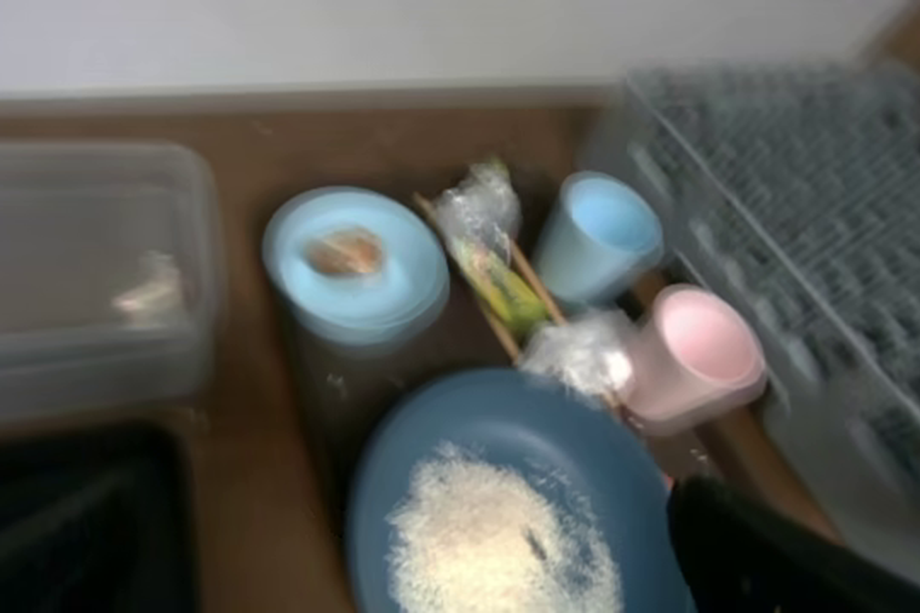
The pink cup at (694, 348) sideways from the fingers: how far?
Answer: From here, 0.204 metres to the right.
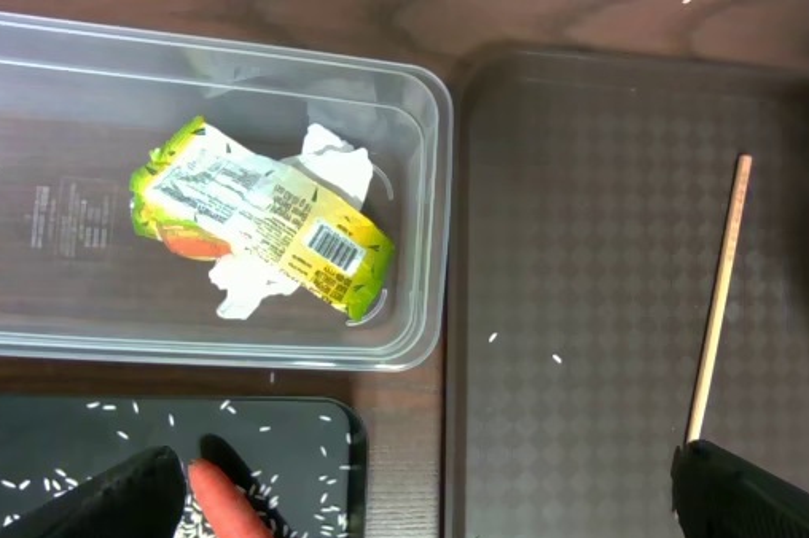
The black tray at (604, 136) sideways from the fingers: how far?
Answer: From here, 0.115 metres to the right.
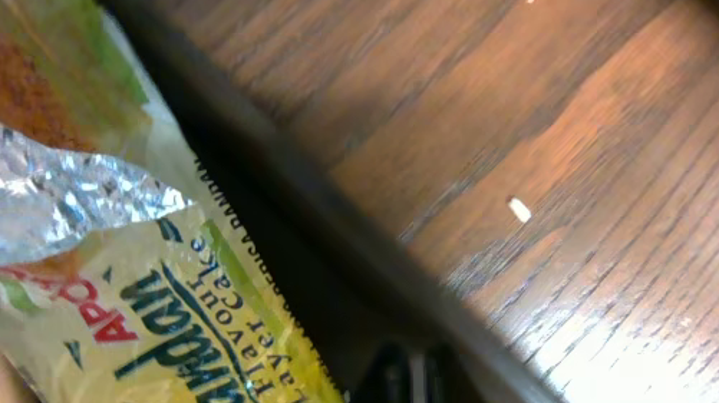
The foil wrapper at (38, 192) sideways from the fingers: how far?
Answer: From here, 0.055 metres to the left.
